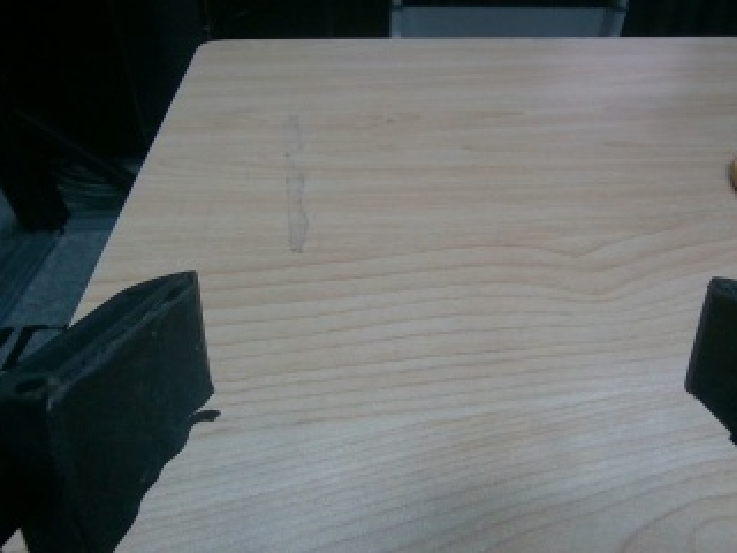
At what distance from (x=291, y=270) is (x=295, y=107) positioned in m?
0.181

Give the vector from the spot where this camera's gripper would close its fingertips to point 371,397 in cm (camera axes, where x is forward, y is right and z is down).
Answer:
(4.6, -1.6, 3.1)

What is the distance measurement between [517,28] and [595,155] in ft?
5.295

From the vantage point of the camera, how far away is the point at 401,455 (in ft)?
0.469

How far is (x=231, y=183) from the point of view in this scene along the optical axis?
10.43 inches

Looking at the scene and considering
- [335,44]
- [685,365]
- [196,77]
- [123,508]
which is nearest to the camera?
[123,508]

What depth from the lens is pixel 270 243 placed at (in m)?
0.224

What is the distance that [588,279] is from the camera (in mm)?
202

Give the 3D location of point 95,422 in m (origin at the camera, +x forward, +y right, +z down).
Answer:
(0.063, -0.033, 0.018)

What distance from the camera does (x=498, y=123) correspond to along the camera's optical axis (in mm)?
327

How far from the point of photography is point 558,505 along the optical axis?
13.0 centimetres

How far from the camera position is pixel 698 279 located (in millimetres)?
201

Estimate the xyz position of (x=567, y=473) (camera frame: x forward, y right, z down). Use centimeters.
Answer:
(13.7, 5.6, 5.5)

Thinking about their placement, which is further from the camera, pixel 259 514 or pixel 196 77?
pixel 196 77

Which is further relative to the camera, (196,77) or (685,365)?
(196,77)

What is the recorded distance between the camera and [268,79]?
15.41 inches

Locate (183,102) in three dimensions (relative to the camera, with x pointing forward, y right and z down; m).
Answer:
(0.353, -0.127, -0.120)

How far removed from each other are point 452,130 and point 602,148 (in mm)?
93

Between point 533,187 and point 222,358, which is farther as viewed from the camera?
point 533,187

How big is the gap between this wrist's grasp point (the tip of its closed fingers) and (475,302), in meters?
0.083

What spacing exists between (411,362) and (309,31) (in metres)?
1.647

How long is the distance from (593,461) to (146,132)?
1583 millimetres

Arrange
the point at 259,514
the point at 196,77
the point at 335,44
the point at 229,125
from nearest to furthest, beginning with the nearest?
the point at 259,514 < the point at 229,125 < the point at 196,77 < the point at 335,44

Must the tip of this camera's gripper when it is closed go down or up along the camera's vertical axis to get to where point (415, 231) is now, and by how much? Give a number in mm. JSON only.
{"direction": "up", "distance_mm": 28}

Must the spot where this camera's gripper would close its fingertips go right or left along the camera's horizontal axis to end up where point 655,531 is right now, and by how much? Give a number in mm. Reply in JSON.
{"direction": "right", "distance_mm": 57}

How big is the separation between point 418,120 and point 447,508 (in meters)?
0.259

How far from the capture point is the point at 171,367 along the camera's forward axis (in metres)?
0.078
